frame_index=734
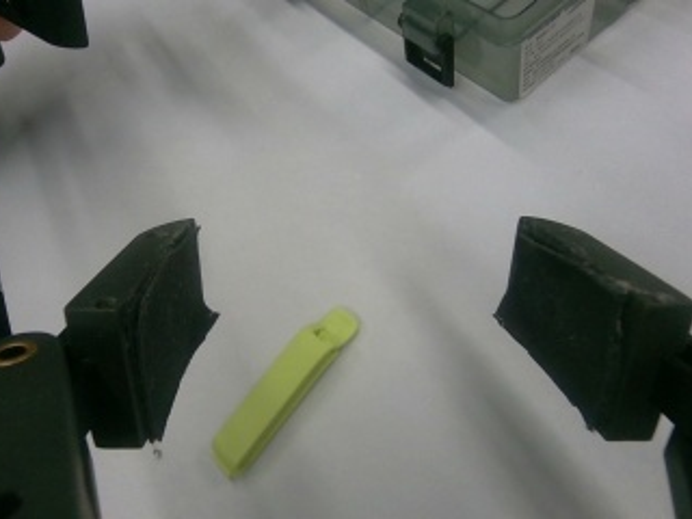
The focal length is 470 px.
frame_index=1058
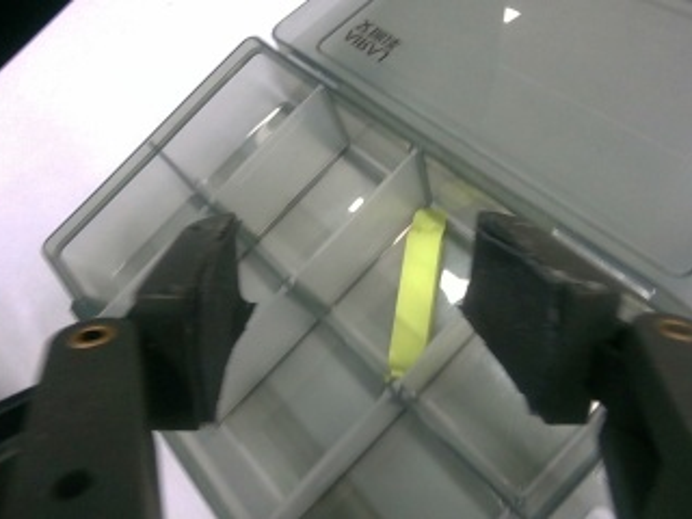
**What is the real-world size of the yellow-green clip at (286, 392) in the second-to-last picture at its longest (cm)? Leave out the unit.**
6.8

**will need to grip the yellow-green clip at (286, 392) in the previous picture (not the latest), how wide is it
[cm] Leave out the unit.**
1.5

